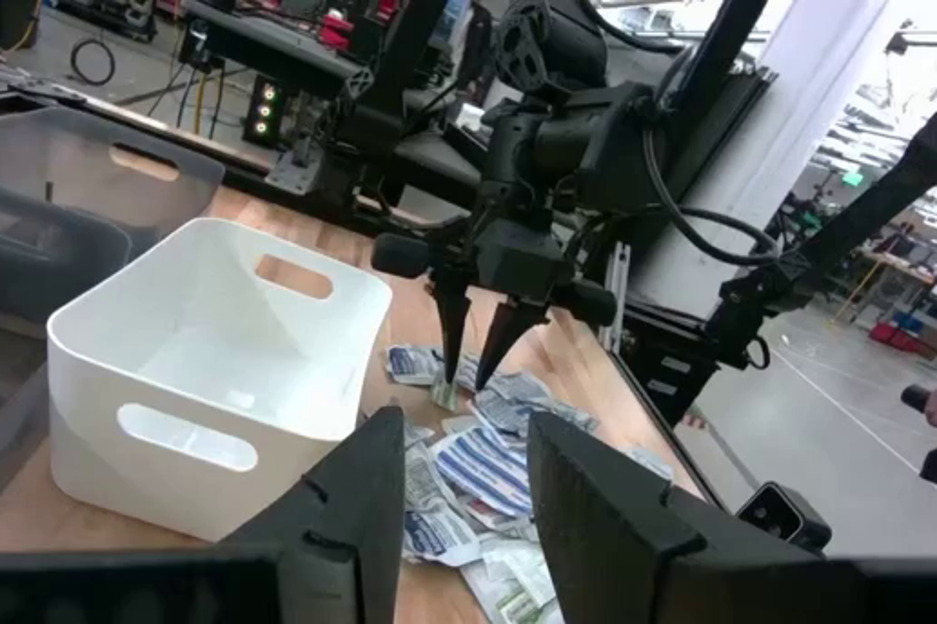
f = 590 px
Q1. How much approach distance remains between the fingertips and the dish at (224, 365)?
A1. Approximately 27.0cm

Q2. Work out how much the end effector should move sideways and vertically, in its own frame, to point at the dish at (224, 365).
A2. 14.3cm left / 10.2cm down

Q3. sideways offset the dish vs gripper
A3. 14.3cm left

